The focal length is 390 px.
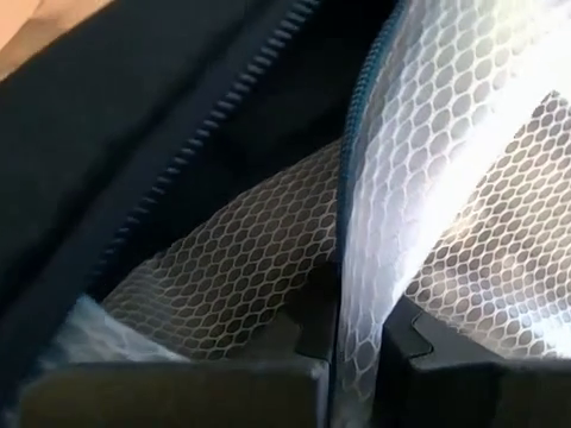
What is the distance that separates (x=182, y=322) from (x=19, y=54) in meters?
0.08

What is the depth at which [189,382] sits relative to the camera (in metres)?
0.04

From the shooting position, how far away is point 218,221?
0.378 ft

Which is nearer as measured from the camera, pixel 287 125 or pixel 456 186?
pixel 456 186

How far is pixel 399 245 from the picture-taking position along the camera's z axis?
0.08m

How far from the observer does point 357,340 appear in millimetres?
75

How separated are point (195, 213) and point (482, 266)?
95 millimetres

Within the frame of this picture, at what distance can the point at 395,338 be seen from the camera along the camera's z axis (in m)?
0.06

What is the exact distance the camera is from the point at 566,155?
13.2cm

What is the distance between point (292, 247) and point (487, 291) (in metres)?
0.07

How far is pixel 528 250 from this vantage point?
0.13 meters

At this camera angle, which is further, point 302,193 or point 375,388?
point 302,193

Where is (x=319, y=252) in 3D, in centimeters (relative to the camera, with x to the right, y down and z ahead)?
(1.0, 1.1, 10.8)

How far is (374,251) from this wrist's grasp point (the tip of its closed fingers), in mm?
33

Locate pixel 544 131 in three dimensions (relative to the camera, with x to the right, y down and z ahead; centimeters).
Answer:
(9.1, -2.9, 13.0)

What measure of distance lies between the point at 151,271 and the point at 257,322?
1.34 inches

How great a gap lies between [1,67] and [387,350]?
11.4 cm

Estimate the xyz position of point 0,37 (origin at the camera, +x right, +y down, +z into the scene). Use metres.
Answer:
(-0.073, -0.045, 0.102)

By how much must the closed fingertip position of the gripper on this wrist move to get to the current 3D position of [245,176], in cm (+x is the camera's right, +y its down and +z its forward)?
(-2.8, -3.0, 0.9)

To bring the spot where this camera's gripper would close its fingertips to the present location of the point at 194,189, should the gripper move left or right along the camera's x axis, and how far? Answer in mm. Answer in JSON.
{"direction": "left", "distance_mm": 42}

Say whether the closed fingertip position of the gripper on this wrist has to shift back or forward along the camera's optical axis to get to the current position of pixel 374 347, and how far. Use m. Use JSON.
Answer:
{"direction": "back", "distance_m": 0.037}

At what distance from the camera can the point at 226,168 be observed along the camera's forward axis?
0.12 metres

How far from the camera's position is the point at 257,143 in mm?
118

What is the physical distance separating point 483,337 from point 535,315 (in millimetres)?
23

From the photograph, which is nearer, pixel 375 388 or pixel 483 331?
pixel 375 388
